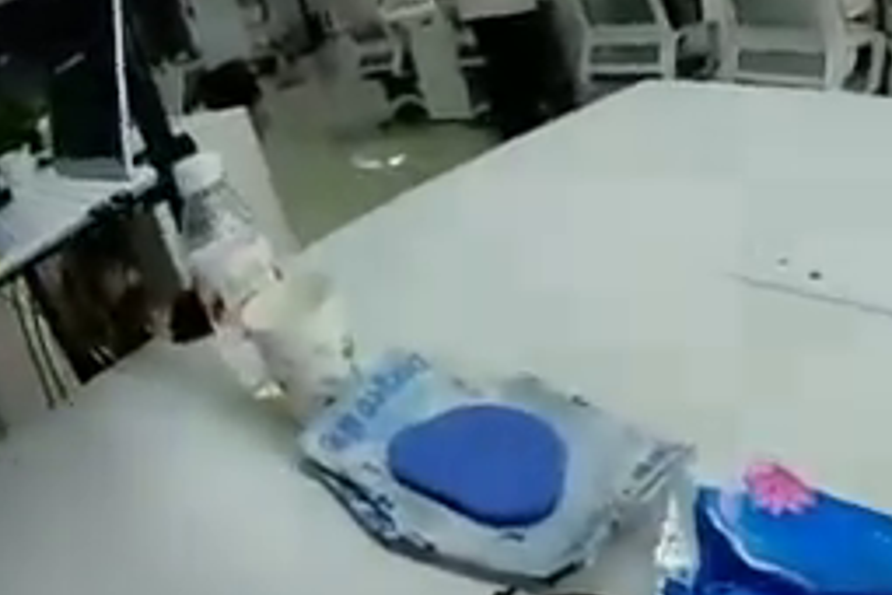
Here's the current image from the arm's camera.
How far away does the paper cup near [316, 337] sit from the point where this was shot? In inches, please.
It's roughly 17.2 inches from the lens.

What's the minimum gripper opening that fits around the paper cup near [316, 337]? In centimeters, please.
Around 5.4 centimeters, I'd say.

